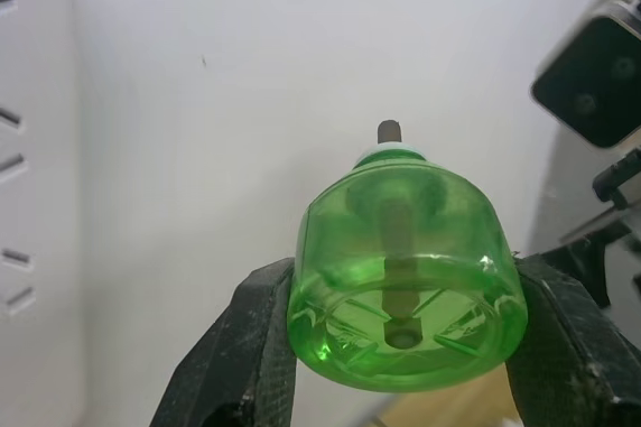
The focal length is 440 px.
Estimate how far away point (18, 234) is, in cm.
15.8
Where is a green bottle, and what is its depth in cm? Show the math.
Location: (407, 303)
Opposite edges: (311, 205), (494, 367)
Size in the image = √((494 - 311)² + (367 - 205)²) = 244 px
True size ≈ 4.8 cm
Distance = focal length · true size / size in the image = 440 · 4.8 / 244 = 8.7 cm
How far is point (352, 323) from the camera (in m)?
0.08
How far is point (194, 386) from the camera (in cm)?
6.1
